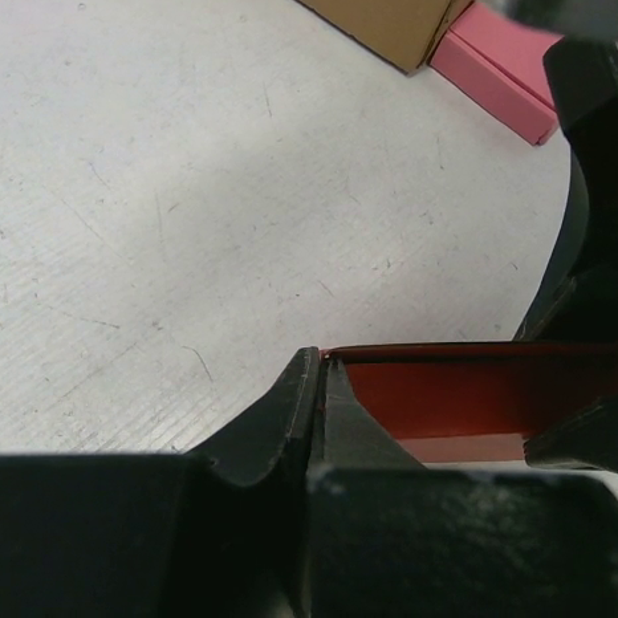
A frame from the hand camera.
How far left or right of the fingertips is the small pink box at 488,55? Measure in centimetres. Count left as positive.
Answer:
-8.8
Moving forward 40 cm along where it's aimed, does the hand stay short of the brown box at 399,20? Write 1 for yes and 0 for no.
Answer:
0
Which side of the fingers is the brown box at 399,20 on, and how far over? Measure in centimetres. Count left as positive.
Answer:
-3.6
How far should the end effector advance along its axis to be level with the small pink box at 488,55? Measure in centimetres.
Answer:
21.6
